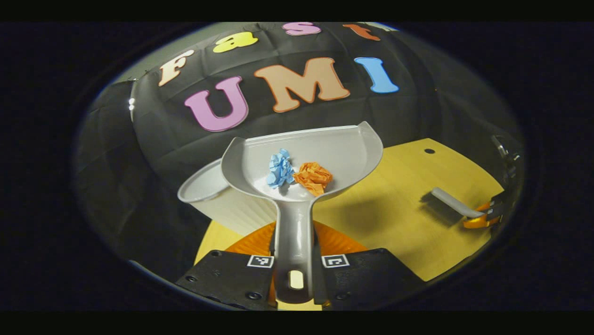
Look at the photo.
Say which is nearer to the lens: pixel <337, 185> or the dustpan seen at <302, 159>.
Pixel <337, 185>.
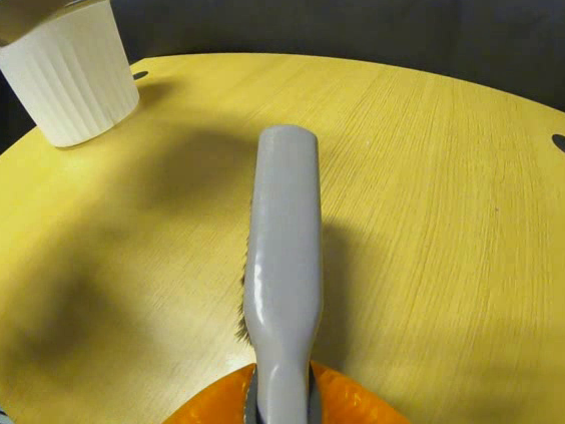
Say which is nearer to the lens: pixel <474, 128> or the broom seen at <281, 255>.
The broom seen at <281, 255>.
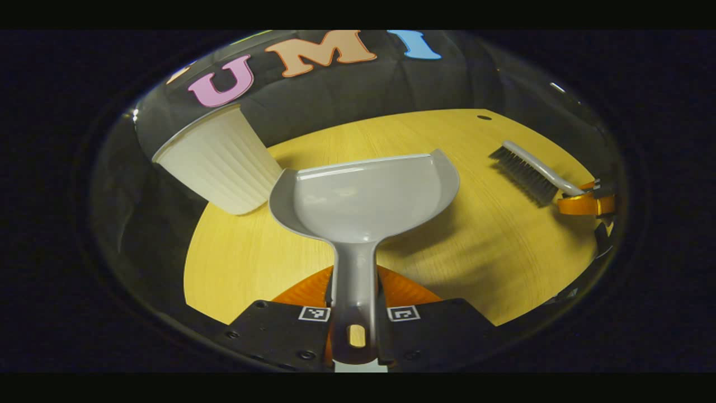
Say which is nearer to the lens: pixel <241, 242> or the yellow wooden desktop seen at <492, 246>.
The yellow wooden desktop seen at <492, 246>.
